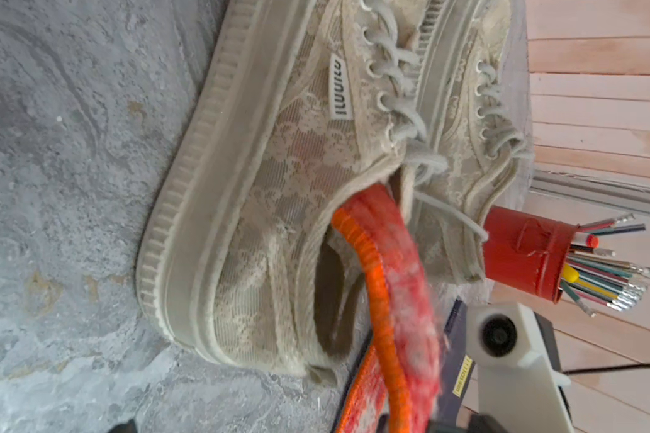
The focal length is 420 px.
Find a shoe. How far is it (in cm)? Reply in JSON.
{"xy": [304, 126], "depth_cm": 16.7}
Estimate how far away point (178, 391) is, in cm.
21.7
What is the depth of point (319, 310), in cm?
16.6
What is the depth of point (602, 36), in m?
0.560
